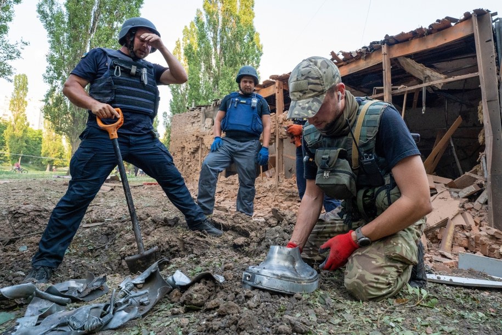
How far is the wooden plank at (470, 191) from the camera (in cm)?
523.8
